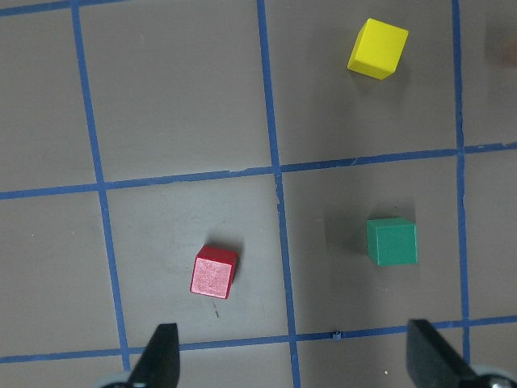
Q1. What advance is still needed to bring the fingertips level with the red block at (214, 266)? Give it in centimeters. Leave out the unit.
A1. 29.8

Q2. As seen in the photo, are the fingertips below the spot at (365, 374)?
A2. no

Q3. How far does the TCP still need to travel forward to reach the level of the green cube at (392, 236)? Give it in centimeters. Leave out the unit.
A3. 29.4

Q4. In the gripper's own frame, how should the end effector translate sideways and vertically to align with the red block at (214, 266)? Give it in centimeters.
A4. left 7.2 / down 6.4

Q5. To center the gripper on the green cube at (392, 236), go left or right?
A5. right

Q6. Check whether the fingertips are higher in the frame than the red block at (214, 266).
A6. no

